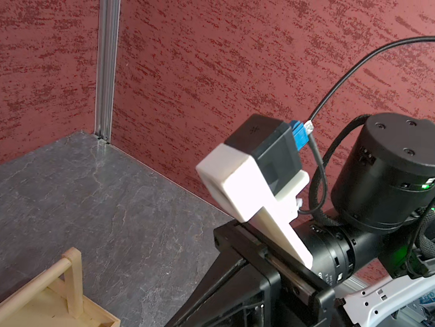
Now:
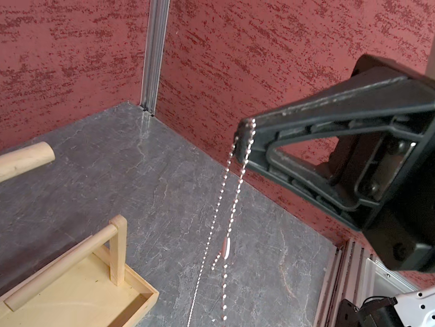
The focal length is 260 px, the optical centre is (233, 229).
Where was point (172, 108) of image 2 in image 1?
[128, 135]
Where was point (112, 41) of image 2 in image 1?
[60, 74]
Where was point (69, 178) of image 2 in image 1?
[20, 213]
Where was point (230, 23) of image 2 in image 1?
[178, 56]
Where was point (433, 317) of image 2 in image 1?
[375, 312]
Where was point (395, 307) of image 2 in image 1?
[344, 306]
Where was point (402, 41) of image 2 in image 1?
[330, 71]
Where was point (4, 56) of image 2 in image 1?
out of view
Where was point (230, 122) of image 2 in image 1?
[186, 146]
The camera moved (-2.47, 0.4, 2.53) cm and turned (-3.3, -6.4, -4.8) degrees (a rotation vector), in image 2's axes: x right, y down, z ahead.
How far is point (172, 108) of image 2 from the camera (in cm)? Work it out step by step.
Match in image 1: (128, 135)
Lens distortion: small, but non-square pixels can throw off triangulation
Depth ≈ 80.4 cm
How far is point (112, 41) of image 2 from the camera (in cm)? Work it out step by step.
Match in image 1: (60, 74)
Lens distortion: small, but non-square pixels can throw off triangulation
Depth ≈ 60.4 cm
